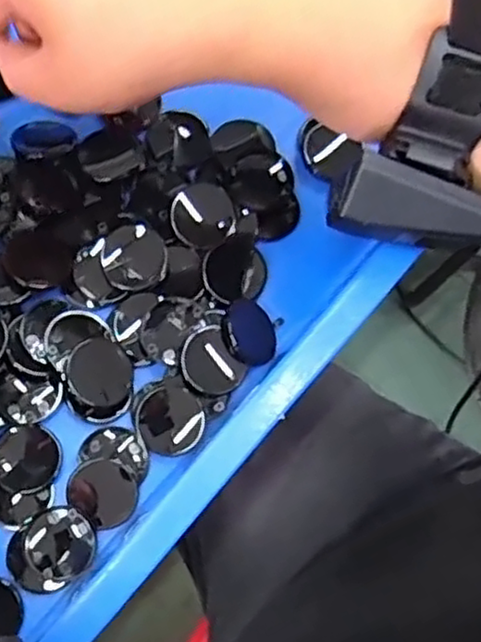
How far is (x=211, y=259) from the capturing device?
1.323ft

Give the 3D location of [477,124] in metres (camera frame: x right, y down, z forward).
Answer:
(0.096, -0.079, 0.312)

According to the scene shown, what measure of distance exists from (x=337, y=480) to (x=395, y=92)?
27.2 centimetres

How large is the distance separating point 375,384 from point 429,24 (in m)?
0.984

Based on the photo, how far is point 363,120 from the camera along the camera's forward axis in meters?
0.328

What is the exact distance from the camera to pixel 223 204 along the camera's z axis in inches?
16.29

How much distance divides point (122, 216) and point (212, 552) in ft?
0.880

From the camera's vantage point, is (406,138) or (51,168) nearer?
(406,138)

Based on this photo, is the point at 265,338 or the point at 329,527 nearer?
the point at 265,338

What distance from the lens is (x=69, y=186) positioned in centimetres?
41.2

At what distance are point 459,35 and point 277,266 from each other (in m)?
0.161

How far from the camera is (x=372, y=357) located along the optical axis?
1.250 m

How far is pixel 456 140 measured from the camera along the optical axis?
323 millimetres

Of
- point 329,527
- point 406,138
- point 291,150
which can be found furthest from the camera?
point 329,527

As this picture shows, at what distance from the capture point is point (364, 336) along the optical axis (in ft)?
4.105

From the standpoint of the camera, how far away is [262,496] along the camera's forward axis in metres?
0.508

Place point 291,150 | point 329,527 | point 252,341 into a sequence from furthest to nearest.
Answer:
point 329,527
point 291,150
point 252,341

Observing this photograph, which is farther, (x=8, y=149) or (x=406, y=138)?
(x=8, y=149)

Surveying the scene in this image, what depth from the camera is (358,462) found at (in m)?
0.505

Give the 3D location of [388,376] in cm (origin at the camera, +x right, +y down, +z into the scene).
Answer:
(25.2, 10.0, 125.1)

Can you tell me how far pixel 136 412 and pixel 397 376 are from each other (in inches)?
36.63

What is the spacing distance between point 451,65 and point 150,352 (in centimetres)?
19.5

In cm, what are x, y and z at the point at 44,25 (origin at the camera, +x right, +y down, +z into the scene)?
(-8.4, -12.6, 30.6)
